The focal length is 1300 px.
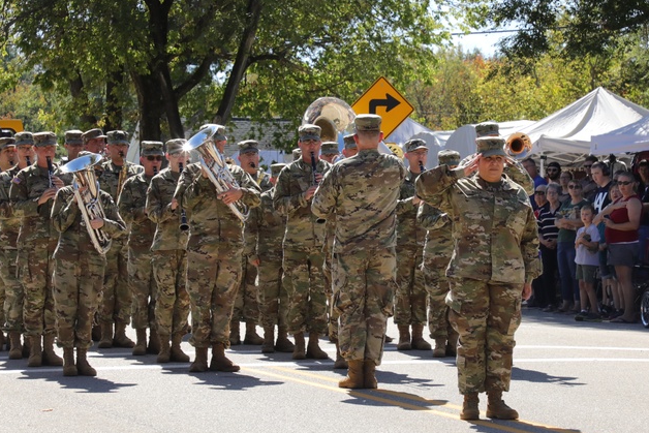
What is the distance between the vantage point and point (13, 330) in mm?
14259

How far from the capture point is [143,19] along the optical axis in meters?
31.2

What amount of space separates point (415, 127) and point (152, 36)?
26.8ft

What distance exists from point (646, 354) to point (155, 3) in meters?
21.6

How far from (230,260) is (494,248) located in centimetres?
395

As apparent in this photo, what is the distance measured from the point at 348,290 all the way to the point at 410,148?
3718 millimetres

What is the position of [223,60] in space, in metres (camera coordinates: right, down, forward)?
(-2.76, -4.28, 35.79)

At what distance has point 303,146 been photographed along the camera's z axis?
13582 millimetres

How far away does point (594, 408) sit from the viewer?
1013 cm

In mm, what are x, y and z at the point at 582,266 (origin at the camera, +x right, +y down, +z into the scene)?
(3794, 731, 19083)

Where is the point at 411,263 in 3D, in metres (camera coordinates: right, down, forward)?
(1.00, 0.53, 14.97)

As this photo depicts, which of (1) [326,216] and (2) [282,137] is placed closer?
(1) [326,216]

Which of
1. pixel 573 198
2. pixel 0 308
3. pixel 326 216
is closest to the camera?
pixel 326 216

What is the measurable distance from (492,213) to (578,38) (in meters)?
13.5

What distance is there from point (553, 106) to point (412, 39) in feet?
84.5

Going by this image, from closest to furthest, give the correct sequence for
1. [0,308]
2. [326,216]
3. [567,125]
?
1. [326,216]
2. [0,308]
3. [567,125]

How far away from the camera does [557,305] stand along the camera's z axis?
20836 mm

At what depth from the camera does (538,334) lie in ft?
54.0

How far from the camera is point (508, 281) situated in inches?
372

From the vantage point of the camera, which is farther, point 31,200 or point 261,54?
point 261,54

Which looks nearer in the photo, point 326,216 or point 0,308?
point 326,216

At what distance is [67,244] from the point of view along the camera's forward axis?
12.9m

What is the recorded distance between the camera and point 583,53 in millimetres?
22271
